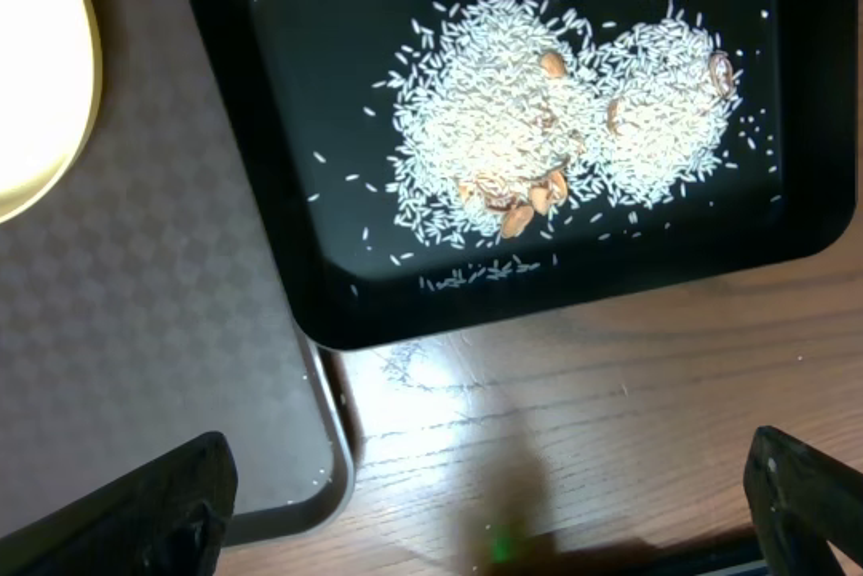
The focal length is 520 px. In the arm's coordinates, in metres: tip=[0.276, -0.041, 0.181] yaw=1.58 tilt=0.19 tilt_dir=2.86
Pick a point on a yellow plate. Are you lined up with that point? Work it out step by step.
Yellow plate: at (34, 34)
Spot straight below the gripper: (462, 262)
Gap right in the picture ≈ -0.197 m
Gap up in the picture ≈ 0.109 m
Picture right, in the arm's axes = (cos(yaw), sin(yaw)) = (cos(1.58), sin(1.58)) = (-0.009, 1.000)
Picture up, in the arm's axes = (-sin(yaw), cos(yaw)) = (-1.000, -0.009)
Move = gap right * picture right + gap up * picture up = -0.197 * (-0.009, 1.000) + 0.109 * (-1.000, -0.009) = (-0.107, -0.198) m
New position = tip + move = (0.276, -0.041) + (-0.107, -0.198) = (0.169, -0.239) m
Length of the move = sqrt((-0.107)^2 + (-0.198)^2) = 0.225 m
Lined up (within 0.02 m)? 0.225 >= 0.02, so no
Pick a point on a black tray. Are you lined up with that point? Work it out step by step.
Black tray: at (298, 50)
Spot straight below the gripper: (462, 262)
Gap right in the picture ≈ -0.079 m
Gap up in the picture ≈ 0.105 m
Picture right, in the arm's axes = (cos(yaw), sin(yaw)) = (cos(1.58), sin(1.58)) = (-0.009, 1.000)
Picture up, in the arm's axes = (-sin(yaw), cos(yaw)) = (-1.000, -0.009)
Move = gap right * picture right + gap up * picture up = -0.079 * (-0.009, 1.000) + 0.105 * (-1.000, -0.009) = (-0.104, -0.080) m
New position = tip + move = (0.276, -0.041) + (-0.104, -0.080) = (0.172, -0.121) m
Length of the move = sqrt((-0.104)^2 + (-0.080)^2) = 0.131 m
Lined up (within 0.02 m)? 0.131 >= 0.02, so no
